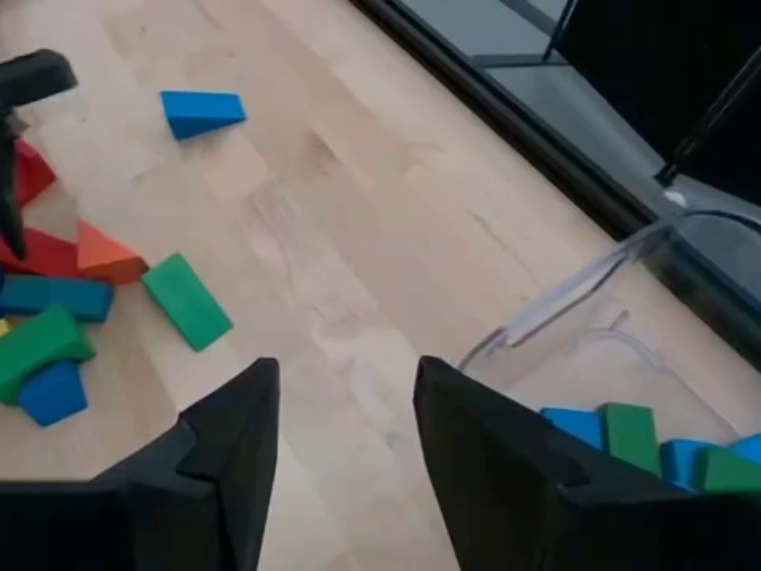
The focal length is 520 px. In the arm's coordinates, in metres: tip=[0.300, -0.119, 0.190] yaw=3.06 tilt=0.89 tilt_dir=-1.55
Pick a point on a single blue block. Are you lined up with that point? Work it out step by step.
Single blue block: pixel (203, 111)
Spot straight below the gripper: (369, 500)
Gap right in the image ≈ -0.113 m
Gap up in the image ≈ 0.278 m
Image right, in the arm's axes = (cos(yaw), sin(yaw)) = (cos(3.06), sin(3.06)) = (-0.997, 0.082)
Image up, in the arm's axes = (-sin(yaw), cos(yaw)) = (-0.082, -0.997)
Move = gap right * image right + gap up * image up = -0.113 * (-0.997, 0.082) + 0.278 * (-0.082, -0.997) = (0.090, -0.286) m
Goal = tip + move = (0.300, -0.119) + (0.090, -0.286) = (0.390, -0.405) m
Length of the move = sqrt(0.090^2 + (-0.286)^2) = 0.300 m
Lined up (within 0.02 m)? 0.300 >= 0.02, so no
